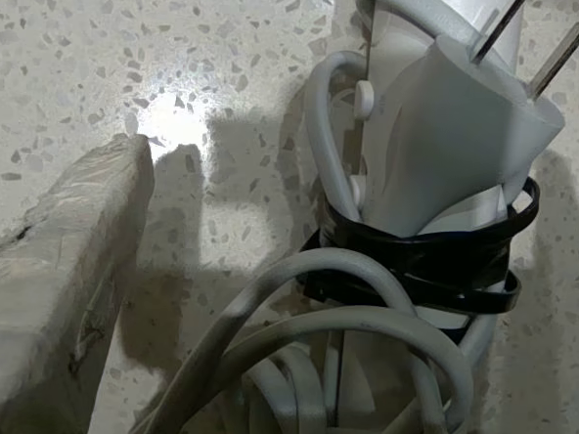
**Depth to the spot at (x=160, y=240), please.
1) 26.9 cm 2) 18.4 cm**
2)

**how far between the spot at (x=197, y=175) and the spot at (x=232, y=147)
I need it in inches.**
0.5 in.

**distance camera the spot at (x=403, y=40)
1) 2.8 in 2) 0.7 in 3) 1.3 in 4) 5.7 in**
4)

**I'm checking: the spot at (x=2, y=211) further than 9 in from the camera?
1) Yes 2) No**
2)

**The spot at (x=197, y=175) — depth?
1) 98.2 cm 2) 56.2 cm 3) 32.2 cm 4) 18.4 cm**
4)

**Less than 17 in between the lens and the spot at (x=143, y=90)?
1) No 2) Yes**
2)

